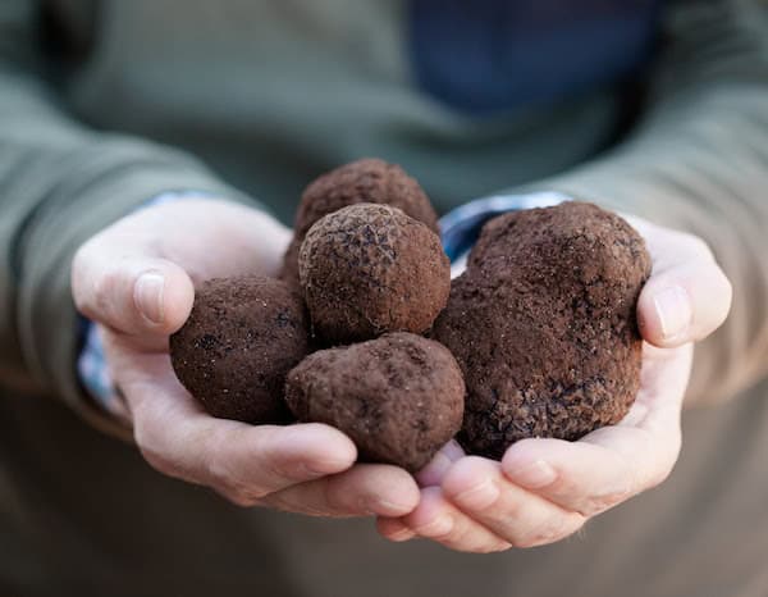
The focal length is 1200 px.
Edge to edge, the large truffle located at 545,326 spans 0.067 meters.
